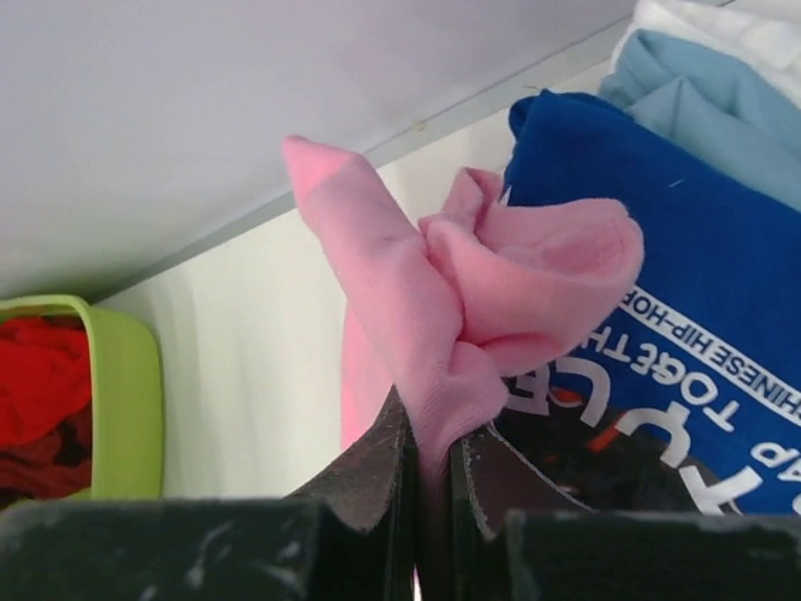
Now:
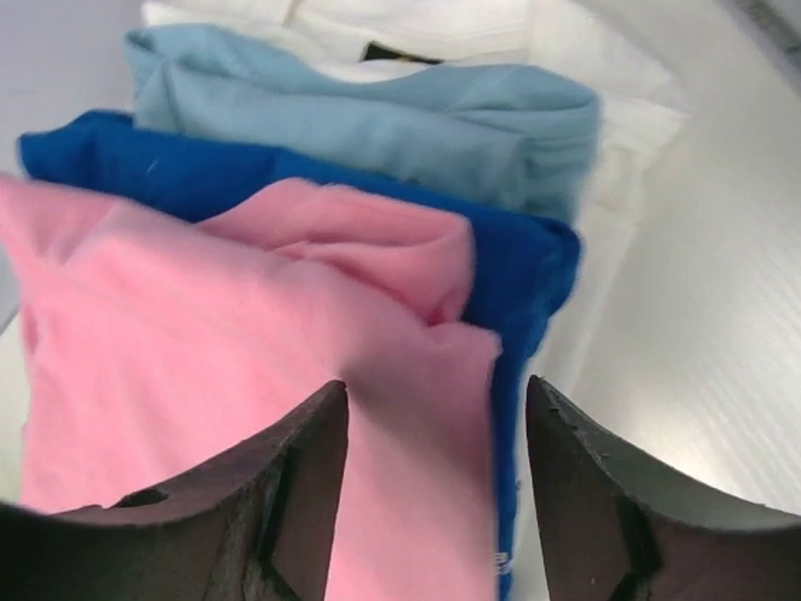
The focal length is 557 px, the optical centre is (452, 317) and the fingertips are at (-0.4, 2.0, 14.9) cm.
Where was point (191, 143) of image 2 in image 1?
[721, 179]
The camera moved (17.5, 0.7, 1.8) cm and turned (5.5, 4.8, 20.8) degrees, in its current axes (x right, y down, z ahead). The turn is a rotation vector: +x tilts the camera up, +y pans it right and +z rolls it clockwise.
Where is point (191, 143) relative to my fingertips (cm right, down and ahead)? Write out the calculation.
In image 1: (721, 179)
Lens distortion: small
Without the rotation = (721, 179) rotated by (-5.5, -4.8, -20.8) degrees = (608, 164)
Parallax in x = 608 - 191 = 417 px
Pixels from centre = 608 - 452 = 156 px
Depth = (focal length · move right - pixels from centre · move ahead) / parallax = (557 · 17.5 - 156 · 1.8) / 417 = (9747.5 - 280.8) / 417 = 9466.7 / 417 = 22.7 cm
Right of the camera ≈ -10.8 cm
Down from the camera ≈ -7.2 cm
From the fingertips = (right, down, depth) - fingertips = (-10.8, -7.2, 22.7) - (-0.4, 2.0, 14.9) = (-10.4, -9.2, 7.8) cm
Between the fingers? no
